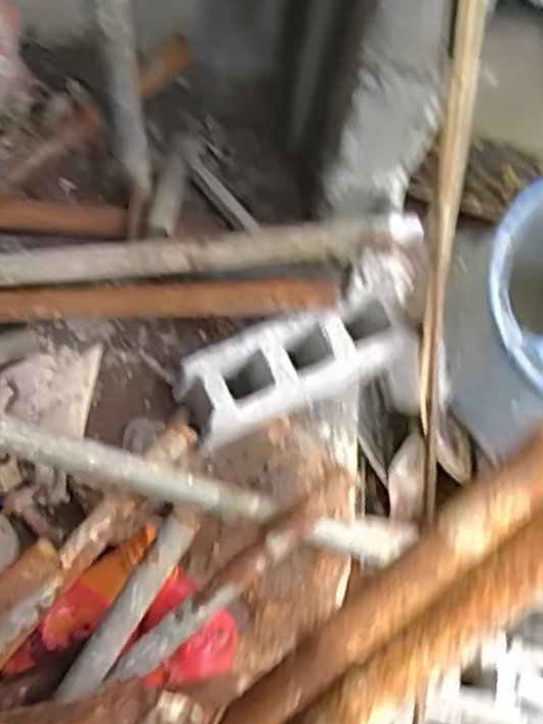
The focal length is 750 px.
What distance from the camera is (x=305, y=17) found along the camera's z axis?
4.544 ft

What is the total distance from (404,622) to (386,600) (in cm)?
2.2

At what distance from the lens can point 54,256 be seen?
118.9 centimetres

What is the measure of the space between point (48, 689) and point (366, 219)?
0.859m

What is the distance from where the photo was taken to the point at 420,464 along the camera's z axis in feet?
6.228

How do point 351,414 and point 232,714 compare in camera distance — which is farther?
point 351,414

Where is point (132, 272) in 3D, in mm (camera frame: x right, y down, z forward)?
(-222, -141, 1194)

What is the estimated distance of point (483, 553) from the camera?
22.58 inches

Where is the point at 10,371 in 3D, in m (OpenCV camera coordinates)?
(-0.464, 0.017, 1.302)

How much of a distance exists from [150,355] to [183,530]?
0.421 metres

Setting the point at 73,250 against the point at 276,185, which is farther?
the point at 276,185

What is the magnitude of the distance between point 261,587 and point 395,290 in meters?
0.544

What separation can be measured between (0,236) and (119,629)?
0.666 m

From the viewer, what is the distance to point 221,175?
1449mm

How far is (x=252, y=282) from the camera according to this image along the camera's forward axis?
47.82 inches

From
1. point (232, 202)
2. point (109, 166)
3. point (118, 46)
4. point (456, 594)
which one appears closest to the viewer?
point (456, 594)

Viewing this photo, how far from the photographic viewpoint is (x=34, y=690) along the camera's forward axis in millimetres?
1033

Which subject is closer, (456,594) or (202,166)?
(456,594)

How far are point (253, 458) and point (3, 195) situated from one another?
24.60 inches

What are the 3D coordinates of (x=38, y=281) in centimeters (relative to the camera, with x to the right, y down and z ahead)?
(-37.3, -12.8, 118.8)

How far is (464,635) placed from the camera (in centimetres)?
55.8

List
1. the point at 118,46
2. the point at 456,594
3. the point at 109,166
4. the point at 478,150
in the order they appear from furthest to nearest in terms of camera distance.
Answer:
the point at 478,150
the point at 109,166
the point at 118,46
the point at 456,594

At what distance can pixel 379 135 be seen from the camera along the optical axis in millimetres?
1154
